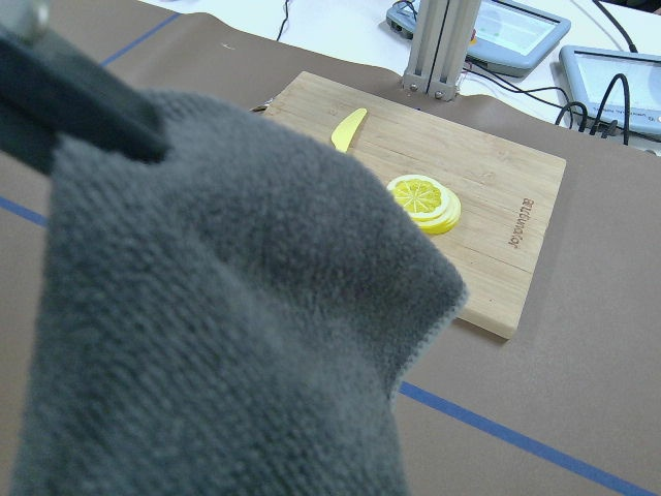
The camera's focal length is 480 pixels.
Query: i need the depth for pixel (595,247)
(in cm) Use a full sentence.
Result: The distance from the camera to pixel (595,247) is 45.8 centimeters.
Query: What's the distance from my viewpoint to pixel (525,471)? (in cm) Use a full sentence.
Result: Along the camera's viewing axis, pixel (525,471) is 32.6 centimeters out.
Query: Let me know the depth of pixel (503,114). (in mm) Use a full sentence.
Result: Relative to the camera, pixel (503,114) sits at a depth of 585 millimeters.
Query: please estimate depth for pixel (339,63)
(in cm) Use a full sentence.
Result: Seen from the camera, pixel (339,63) lies at a depth of 64.0 centimeters.
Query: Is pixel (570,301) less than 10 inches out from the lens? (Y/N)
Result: N.
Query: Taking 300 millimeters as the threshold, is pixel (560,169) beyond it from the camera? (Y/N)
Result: Y.
